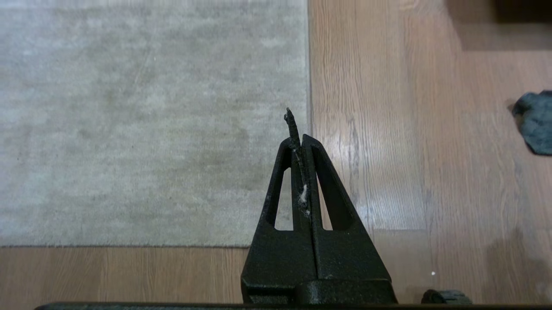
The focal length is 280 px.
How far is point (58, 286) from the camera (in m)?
0.644
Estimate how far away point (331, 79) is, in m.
0.758
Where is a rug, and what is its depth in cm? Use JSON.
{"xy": [150, 85], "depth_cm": 75.2}
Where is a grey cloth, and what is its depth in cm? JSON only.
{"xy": [531, 109], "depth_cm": 68.3}
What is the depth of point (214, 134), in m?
0.712
